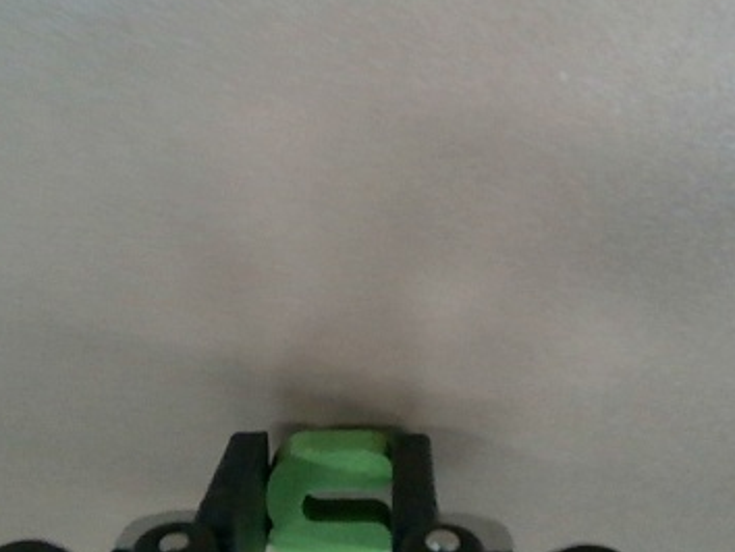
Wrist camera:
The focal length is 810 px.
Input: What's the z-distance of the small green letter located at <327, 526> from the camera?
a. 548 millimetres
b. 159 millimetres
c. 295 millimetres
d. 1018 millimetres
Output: b
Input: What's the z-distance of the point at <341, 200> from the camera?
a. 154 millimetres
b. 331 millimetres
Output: a
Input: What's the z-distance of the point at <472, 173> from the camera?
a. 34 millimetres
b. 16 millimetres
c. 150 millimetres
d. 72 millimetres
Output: c
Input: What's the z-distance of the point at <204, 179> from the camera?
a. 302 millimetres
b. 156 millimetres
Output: b
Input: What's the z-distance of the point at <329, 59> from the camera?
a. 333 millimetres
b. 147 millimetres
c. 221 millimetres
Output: b
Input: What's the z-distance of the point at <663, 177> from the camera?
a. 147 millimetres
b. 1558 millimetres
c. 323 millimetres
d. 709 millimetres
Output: a
